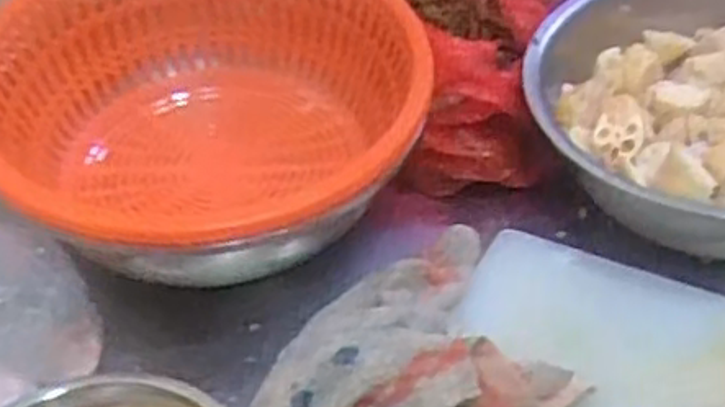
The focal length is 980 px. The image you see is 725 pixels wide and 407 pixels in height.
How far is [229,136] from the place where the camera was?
38.65 inches

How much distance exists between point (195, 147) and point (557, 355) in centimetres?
41.6

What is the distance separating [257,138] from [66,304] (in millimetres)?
288

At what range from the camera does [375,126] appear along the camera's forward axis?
0.933m

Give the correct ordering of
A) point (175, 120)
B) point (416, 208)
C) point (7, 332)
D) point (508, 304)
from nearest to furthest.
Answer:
1. point (7, 332)
2. point (508, 304)
3. point (416, 208)
4. point (175, 120)

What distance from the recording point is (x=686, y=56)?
90.0 cm

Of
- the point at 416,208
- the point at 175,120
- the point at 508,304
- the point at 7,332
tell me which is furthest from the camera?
the point at 175,120

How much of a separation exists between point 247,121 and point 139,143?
10.2 cm

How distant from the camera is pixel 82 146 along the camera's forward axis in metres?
0.939

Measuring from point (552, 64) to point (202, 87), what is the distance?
0.358 meters

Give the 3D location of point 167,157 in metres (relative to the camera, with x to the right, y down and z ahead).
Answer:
(-0.182, -0.045, 0.966)

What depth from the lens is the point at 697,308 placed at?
770 millimetres

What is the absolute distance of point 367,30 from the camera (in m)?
0.917

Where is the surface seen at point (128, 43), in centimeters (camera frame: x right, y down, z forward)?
(-22.5, -15.8, 98.7)

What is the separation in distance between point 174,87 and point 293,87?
11.8 centimetres

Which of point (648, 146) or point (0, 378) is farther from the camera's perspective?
point (648, 146)

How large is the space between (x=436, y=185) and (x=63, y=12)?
0.378 meters

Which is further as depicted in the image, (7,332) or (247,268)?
(247,268)

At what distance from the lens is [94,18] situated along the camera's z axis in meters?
0.959

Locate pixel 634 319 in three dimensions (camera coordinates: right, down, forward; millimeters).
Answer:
(218, 94, 775)

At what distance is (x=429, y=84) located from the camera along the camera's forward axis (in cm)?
80.7

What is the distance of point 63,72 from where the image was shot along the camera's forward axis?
0.954 meters
